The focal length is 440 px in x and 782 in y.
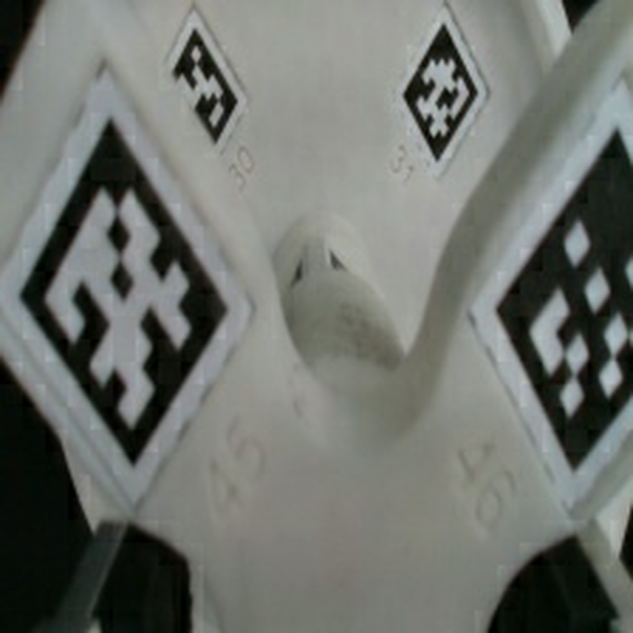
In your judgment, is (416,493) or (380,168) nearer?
(416,493)

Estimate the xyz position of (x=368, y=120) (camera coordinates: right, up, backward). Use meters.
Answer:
(0.018, 0.040, -0.166)

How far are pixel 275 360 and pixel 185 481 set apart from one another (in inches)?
0.66

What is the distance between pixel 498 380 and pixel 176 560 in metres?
0.048

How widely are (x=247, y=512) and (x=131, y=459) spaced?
0.65 inches

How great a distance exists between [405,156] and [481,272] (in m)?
0.115

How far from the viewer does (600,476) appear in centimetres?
6.4

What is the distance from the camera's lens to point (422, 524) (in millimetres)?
66

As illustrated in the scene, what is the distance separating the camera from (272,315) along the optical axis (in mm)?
60

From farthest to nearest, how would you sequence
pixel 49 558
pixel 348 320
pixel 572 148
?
pixel 49 558 > pixel 348 320 > pixel 572 148

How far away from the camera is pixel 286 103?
0.164 metres

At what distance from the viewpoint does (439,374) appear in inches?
2.41

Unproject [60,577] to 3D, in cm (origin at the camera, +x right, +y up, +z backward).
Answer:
(-11.3, -6.5, -19.5)

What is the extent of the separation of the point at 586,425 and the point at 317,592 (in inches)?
1.60

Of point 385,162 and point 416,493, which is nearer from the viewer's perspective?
point 416,493

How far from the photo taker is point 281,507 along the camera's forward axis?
65 millimetres

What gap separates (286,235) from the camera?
6.67 inches

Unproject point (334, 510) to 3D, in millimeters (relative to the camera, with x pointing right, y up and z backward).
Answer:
(2, -16, -65)

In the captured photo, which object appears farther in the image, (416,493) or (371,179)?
(371,179)

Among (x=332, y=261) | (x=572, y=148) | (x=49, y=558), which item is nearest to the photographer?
(x=572, y=148)

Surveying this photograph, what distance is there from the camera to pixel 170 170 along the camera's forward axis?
5.4cm

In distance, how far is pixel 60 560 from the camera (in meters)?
0.194

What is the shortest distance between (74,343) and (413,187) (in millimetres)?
134
